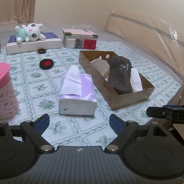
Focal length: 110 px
[request] What's the depth to the white packet located at (136, 80) in inches? Number only.
[reply] 16.9
[request] depth from camera for the black-and-red disc located at (47, 63)
Measure in inches. Number only.
[reply] 18.9
[request] Guess how far the brown cardboard box located at (127, 98) is from the lens. Measure in inches. Number only.
[reply] 14.2
[request] Tell me how far into the scene the spot at pixel (124, 135) sits, measured from the camera. Measure in inches. Number only.
[reply] 2.9
[request] Report the point-to-point distance between the white packet located at (136, 80) and the spot at pixel (45, 64). Measure in inches. Number only.
[reply] 15.9
